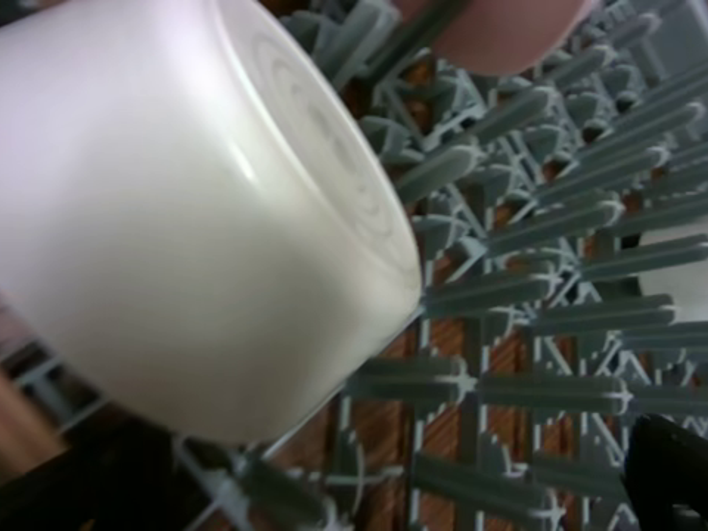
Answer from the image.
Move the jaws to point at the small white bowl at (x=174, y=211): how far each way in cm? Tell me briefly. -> That's 3.7 centimetres to the left and 4.6 centimetres up.
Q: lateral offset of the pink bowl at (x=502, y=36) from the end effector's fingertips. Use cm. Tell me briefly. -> That's 3.6 centimetres to the right.
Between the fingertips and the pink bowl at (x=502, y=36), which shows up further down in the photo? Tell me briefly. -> In the photo, the fingertips appear further down.
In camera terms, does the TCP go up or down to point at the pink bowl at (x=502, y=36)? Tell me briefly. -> Up, in its own frame.
